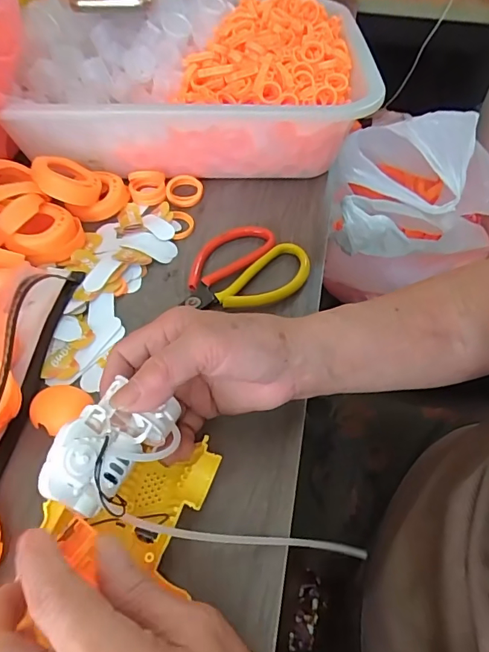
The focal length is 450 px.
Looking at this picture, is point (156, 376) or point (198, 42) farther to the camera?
point (198, 42)

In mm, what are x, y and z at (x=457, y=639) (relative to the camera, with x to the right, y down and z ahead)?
(111, 164, 231)

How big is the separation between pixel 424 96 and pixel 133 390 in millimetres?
968

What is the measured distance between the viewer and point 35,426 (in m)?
0.296

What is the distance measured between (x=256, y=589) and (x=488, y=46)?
1.020 metres

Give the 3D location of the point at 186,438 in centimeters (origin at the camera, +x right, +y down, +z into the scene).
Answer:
(-3.5, 6.9, 27.8)

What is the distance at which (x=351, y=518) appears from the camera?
0.392m

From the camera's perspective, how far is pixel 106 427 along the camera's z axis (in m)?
0.228

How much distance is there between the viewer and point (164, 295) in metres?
0.377

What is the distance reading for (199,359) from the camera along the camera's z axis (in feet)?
0.761

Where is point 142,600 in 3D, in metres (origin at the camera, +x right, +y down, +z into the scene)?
(-0.040, 0.108, 0.179)

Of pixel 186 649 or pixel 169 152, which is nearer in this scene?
pixel 186 649

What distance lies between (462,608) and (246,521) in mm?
123

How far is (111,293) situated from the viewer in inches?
14.49

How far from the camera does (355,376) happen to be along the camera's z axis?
279 mm

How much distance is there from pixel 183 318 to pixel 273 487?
0.381 feet

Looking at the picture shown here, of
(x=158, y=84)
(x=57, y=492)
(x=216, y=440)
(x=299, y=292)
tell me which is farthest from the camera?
(x=158, y=84)

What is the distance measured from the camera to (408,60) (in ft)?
2.819

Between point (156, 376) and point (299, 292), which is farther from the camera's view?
point (299, 292)

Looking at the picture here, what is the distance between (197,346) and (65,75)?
1.199 ft

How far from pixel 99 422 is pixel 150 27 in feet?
1.373

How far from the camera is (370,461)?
16.04 inches

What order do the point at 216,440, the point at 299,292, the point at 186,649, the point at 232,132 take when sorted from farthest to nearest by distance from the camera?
the point at 232,132 > the point at 299,292 > the point at 216,440 > the point at 186,649
